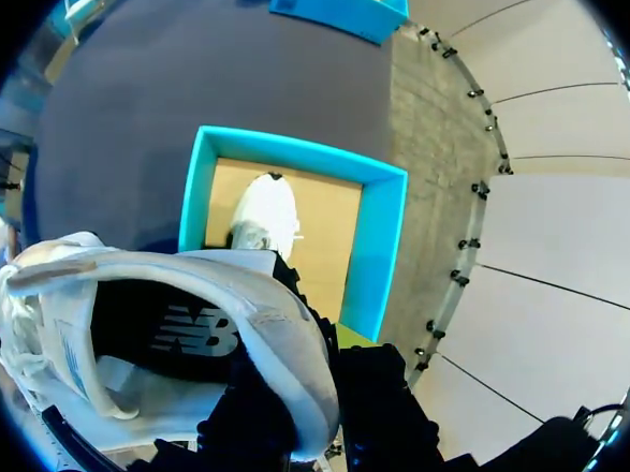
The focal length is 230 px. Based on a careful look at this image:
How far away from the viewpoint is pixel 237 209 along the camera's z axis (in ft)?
1.13

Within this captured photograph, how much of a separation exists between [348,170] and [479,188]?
189.3 cm

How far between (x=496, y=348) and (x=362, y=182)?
163.1cm

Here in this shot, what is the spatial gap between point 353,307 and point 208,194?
33.4 centimetres

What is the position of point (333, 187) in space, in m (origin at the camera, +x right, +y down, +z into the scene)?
(0.035, -0.094, 0.426)

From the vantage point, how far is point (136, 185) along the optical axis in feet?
1.06

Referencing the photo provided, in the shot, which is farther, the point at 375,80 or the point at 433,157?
the point at 433,157

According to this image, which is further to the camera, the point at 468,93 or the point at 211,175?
the point at 468,93

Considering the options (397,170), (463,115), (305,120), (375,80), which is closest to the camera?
(397,170)

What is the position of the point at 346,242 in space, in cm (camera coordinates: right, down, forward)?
(6.2, 1.4, 44.8)

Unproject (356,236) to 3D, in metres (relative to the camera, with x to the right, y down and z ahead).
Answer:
(0.082, 0.001, 0.440)

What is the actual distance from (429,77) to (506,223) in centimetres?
137.6

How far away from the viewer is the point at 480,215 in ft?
5.38

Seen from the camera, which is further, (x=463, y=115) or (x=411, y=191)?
(x=463, y=115)

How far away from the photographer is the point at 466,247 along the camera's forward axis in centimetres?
161.9

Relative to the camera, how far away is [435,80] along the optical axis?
1.41 meters

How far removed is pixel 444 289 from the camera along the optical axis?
1.63 m

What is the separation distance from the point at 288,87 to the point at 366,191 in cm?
26.7

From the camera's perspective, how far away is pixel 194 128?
0.34 m

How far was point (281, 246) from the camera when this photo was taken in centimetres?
32.5

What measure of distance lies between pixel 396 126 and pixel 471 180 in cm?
90.9

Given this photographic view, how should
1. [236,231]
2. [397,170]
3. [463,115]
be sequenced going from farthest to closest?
[463,115] → [236,231] → [397,170]

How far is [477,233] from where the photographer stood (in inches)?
64.43
